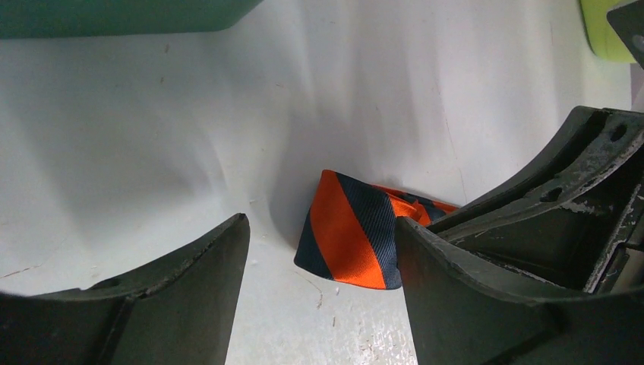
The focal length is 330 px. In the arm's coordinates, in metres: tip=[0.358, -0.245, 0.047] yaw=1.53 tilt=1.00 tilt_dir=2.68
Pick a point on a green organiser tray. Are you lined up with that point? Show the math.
Green organiser tray: at (32, 18)
Where the gripper would land if lowered straight down: (280, 214)
Gap right in the image ≈ -0.101 m
Gap up in the image ≈ 0.071 m
Image right, in the arm's axes = (cos(yaw), sin(yaw)) = (cos(1.53), sin(1.53)) = (0.041, 0.999)
Image up, in the arm's axes = (-sin(yaw), cos(yaw)) = (-0.999, 0.041)
Move = gap right × image right + gap up × image up = -0.101 × (0.041, 0.999) + 0.071 × (-0.999, 0.041) = (-0.075, -0.098) m
Goal = tip + move = (0.358, -0.245) + (-0.075, -0.098) = (0.283, -0.343) m
Length of the move = √((-0.075)² + (-0.098)²) = 0.123 m
Lined up (within 0.02 m)? 0.123 ≥ 0.02, so no
